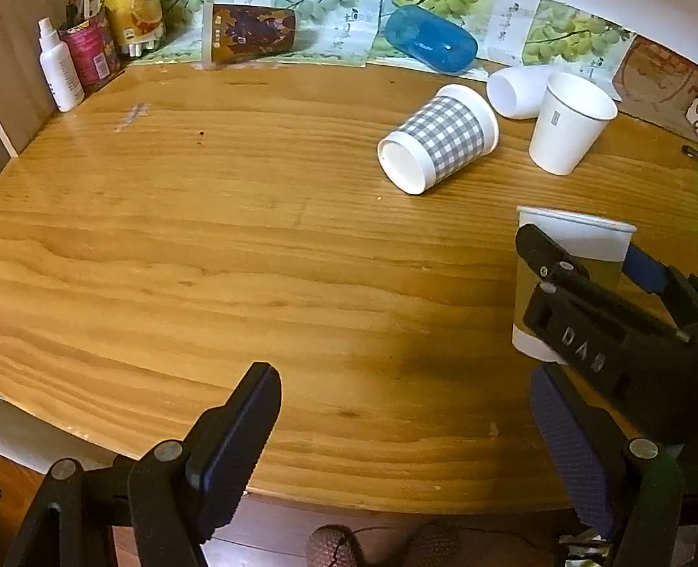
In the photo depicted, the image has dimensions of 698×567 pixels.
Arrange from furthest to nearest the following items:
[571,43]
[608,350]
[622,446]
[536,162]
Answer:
[571,43] → [536,162] → [608,350] → [622,446]

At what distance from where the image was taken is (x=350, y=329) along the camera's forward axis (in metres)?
0.266

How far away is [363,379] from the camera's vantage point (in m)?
0.249

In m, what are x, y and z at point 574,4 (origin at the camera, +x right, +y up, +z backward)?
(0.289, 0.375, -0.375)

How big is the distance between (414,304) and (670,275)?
0.169 meters

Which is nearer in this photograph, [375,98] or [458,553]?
[375,98]

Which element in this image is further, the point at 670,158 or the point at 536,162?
the point at 670,158

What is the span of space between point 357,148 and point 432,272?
0.470 feet

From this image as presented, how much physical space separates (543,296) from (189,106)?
410 mm

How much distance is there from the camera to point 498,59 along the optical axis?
466 millimetres

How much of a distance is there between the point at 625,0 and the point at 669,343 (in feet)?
1.733

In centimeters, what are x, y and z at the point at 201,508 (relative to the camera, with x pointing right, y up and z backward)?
(-3.2, -4.6, -7.0)

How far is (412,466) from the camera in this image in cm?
22.1

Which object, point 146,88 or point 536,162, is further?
point 146,88

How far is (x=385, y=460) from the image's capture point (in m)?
0.223

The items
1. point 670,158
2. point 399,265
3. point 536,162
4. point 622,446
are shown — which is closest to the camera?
point 622,446

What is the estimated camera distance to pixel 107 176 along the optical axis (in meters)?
0.338

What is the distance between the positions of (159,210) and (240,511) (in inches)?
31.35

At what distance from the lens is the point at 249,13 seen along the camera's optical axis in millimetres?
384

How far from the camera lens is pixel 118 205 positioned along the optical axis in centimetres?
31.9

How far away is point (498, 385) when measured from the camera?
24.5 cm

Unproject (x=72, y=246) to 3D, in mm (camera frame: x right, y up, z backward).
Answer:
(-251, 29, -296)

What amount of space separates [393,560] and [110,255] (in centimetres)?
86.9
